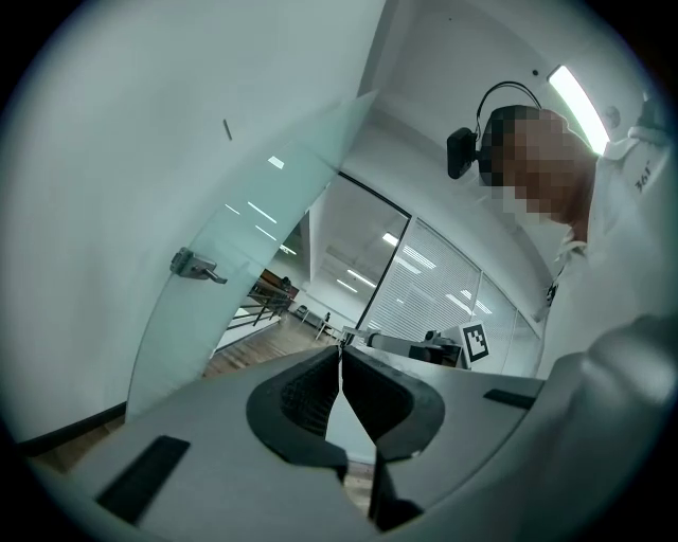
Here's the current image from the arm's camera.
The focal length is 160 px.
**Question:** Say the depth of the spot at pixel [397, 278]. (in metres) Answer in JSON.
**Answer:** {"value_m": 1.369}

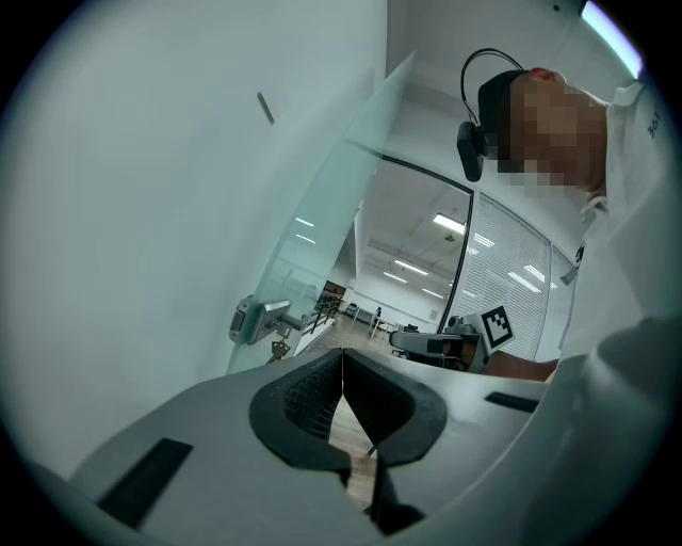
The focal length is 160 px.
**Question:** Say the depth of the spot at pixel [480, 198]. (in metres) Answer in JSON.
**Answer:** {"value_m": 1.071}

